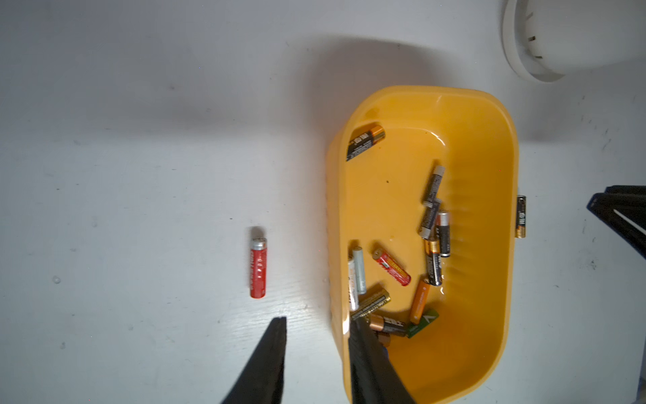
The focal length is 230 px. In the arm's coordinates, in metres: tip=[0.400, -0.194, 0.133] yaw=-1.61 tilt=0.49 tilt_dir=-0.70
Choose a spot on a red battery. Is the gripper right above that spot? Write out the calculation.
Red battery: pixel (258, 268)
Where the gripper would land: (280, 245)
Error right in the picture: about -0.020 m
Error up in the picture: about -0.013 m
Picture right, in the arm's axes = (cos(yaw), sin(yaw)) = (cos(-1.61), sin(-1.61)) = (-0.039, -0.999)
Picture up, in the arm's axes = (-sin(yaw), cos(yaw)) = (0.999, -0.039)
Move = error right * picture right + error up * picture up = -0.020 * (-0.039, -0.999) + (-0.013) * (0.999, -0.039) = (-0.012, 0.020) m
Target = tip + move = (0.400, -0.194) + (-0.012, 0.020) = (0.388, -0.174) m
Length of the move = sqrt((-0.012)^2 + 0.020^2) = 0.023 m
Lined up (within 0.02 m)? 0.023 >= 0.02, so no
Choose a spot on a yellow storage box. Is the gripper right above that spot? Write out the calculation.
Yellow storage box: pixel (391, 196)
Where the gripper would land: (280, 245)
Error right in the picture: about 0.112 m
Error up in the picture: about 0.039 m
Picture right, in the arm's axes = (cos(yaw), sin(yaw)) = (cos(-1.61), sin(-1.61)) = (-0.039, -0.999)
Picture up, in the arm's axes = (-sin(yaw), cos(yaw)) = (0.999, -0.039)
Move = error right * picture right + error up * picture up = 0.112 * (-0.039, -0.999) + 0.039 * (0.999, -0.039) = (0.035, -0.113) m
Target = tip + move = (0.400, -0.194) + (0.035, -0.113) = (0.435, -0.307) m
Length of the move = sqrt(0.035^2 + (-0.113)^2) = 0.118 m
Lined up (within 0.02 m)? 0.118 >= 0.02, so no
